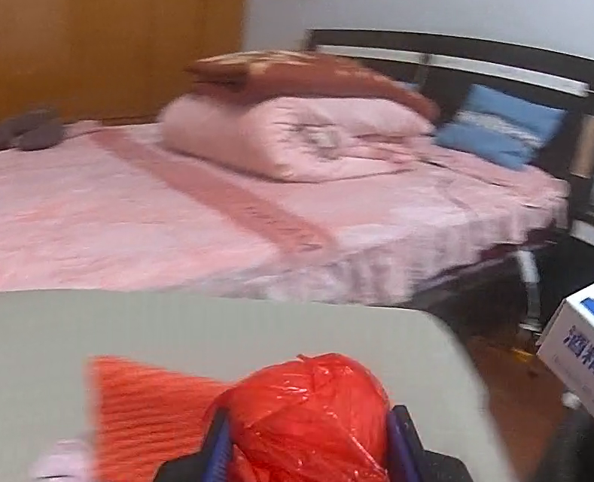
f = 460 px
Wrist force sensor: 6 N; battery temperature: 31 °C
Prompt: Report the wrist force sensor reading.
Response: 6 N

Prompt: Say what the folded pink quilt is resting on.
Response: The folded pink quilt is resting on the bed.

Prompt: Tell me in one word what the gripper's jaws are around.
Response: Bag

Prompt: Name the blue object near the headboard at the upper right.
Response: It is a blue pillow.

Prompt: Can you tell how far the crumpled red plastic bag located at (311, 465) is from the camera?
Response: ~0.09 m

